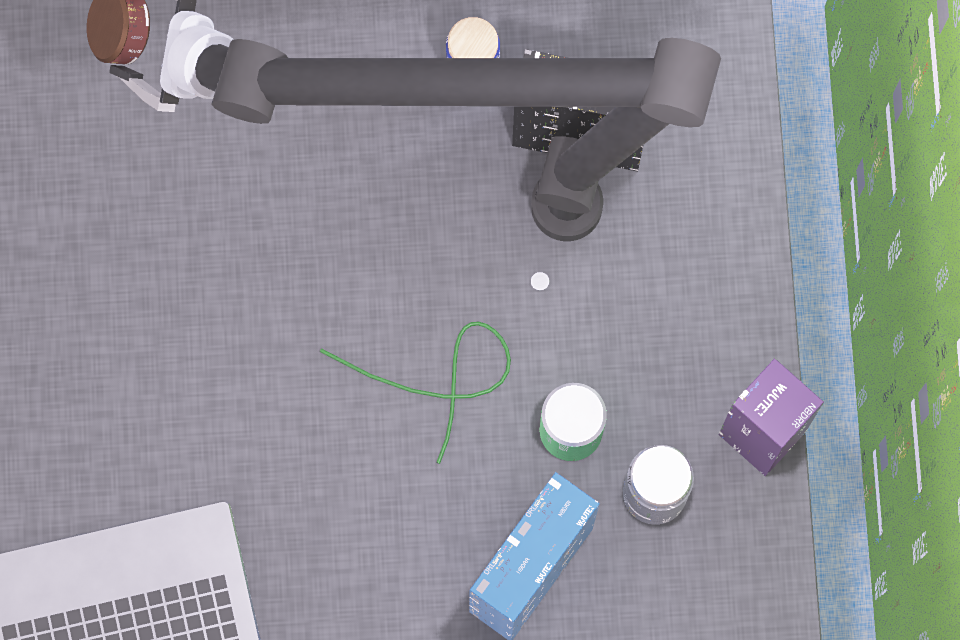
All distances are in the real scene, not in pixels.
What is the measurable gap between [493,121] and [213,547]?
608 mm

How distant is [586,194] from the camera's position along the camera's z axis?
141.60 inches

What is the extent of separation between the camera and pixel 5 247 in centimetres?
376.2

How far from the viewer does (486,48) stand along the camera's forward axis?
366.8 cm

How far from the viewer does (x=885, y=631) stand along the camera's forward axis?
4402mm

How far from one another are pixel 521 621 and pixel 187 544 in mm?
404

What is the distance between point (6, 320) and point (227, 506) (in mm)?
346

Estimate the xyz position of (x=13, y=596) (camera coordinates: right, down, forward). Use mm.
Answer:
(-538, 319, 3665)

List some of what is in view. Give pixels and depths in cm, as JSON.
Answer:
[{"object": "can", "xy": [572, 421], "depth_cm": 361.0}, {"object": "box", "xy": [533, 557], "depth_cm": 347.9}]

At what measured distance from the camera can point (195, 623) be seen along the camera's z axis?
3658 mm

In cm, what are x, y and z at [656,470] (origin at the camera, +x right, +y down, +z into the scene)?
(19.8, 16.9, 357.3)

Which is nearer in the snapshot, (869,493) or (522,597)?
(522,597)

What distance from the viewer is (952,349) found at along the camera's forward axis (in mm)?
3704

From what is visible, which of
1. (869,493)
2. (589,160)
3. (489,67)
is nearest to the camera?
(489,67)

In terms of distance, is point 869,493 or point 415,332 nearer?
point 415,332

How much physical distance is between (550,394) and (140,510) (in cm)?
50.1

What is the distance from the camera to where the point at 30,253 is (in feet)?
12.337

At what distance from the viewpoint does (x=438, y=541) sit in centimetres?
369.2
